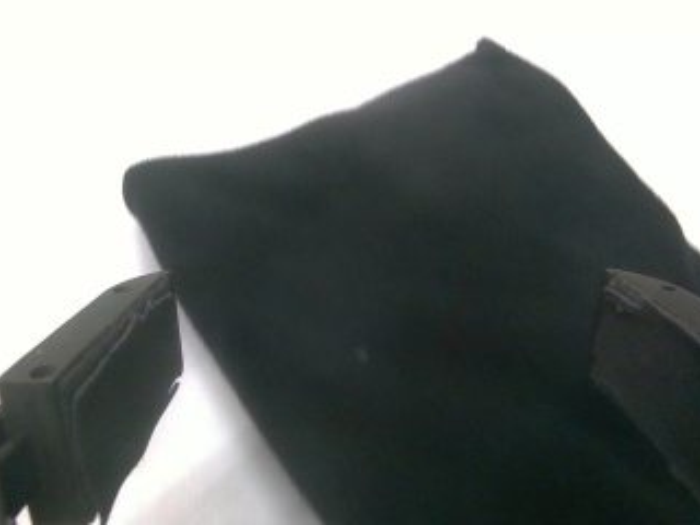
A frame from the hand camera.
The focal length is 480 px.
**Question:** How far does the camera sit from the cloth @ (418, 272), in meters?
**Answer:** Roughly 0.173 m

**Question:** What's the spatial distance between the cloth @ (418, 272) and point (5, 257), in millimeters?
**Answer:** Roughly 151 mm

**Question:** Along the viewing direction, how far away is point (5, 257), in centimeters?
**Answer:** Roughly 16.9 cm

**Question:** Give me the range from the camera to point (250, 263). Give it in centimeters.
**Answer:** Roughly 16.7 cm

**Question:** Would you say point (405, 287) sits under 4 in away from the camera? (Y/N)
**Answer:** N

